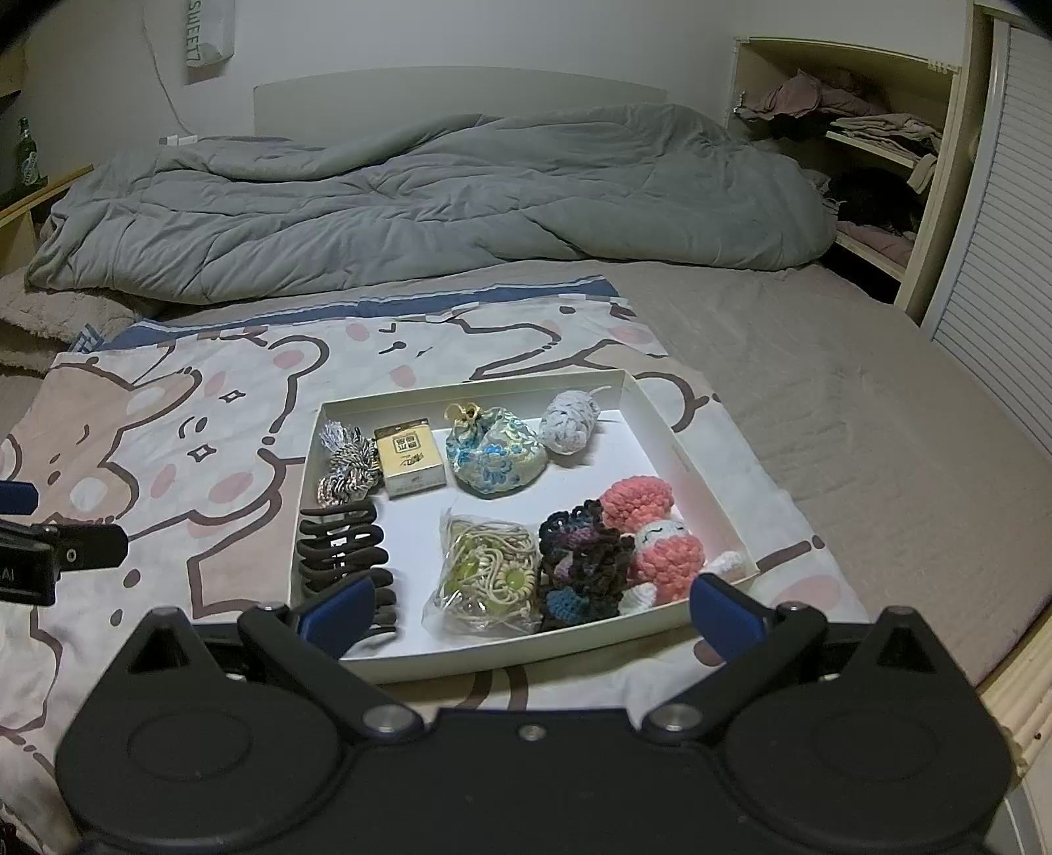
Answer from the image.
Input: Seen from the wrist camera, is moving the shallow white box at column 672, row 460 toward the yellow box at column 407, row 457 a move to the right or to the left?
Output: left
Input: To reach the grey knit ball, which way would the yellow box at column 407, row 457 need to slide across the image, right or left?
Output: right
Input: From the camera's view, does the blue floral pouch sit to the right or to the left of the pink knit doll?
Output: left
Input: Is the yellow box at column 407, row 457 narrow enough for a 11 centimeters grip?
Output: Yes
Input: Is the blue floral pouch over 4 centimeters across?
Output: Yes
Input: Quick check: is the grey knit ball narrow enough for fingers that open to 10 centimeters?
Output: Yes
